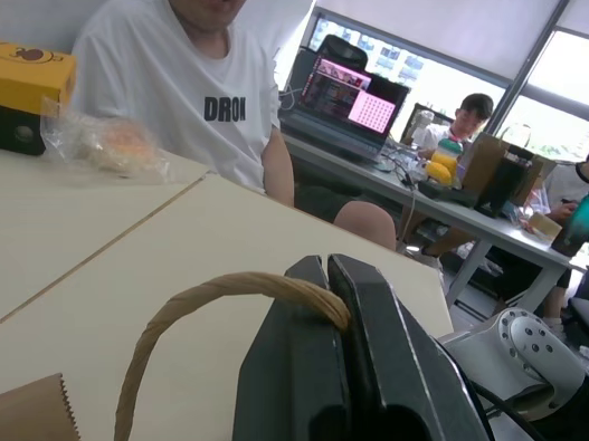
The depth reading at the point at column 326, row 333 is 0.066 metres.
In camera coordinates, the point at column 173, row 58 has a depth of 0.927 metres.
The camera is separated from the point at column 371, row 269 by 0.084 metres.
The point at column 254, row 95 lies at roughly 1.069 metres from the camera.
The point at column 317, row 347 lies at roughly 0.063 metres from the camera.
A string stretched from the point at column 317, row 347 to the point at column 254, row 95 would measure 1.060 metres.
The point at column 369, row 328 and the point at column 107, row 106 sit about 0.924 metres from each other.
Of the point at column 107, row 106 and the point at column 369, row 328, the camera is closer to the point at column 369, row 328.
